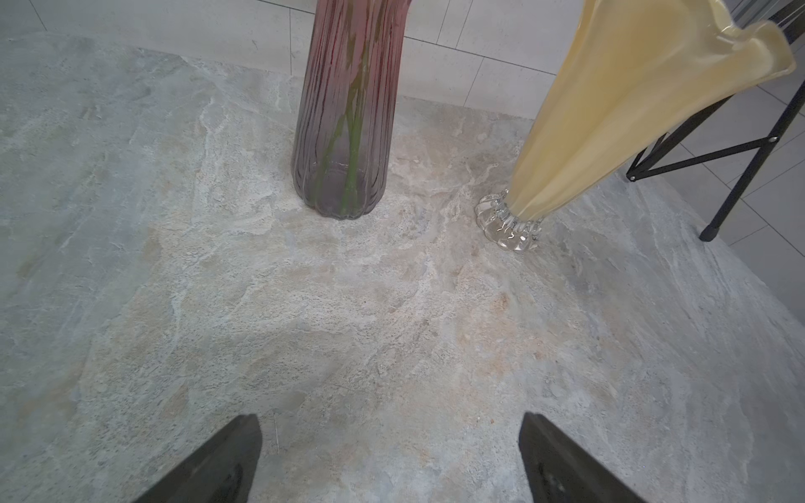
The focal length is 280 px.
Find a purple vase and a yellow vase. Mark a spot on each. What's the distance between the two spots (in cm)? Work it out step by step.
Purple vase: at (342, 143), depth ~ 24.9 cm
Yellow vase: at (658, 56), depth ~ 18.6 cm
Offset in the image plane ~ 22.2 cm
Depth offset = 24.9 - 18.6 = 6.3 cm
Straight-line distance = sqrt(offset in the image plane**2 + depth offset**2) = sqrt(22.2**2 + 6.3**2) = 23.1 cm
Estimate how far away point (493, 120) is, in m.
0.535
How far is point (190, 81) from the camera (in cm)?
37.2
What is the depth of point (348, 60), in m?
0.206
